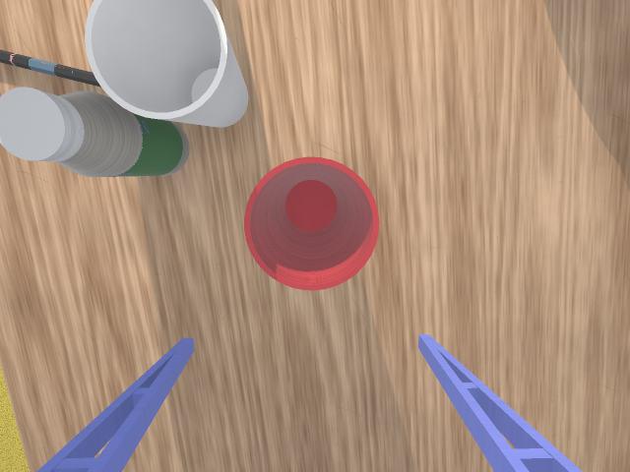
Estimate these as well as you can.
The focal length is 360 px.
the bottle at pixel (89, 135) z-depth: 169 mm
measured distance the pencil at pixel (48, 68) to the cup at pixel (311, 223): 227 mm
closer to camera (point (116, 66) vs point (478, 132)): point (116, 66)
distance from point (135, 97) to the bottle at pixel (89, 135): 33 mm
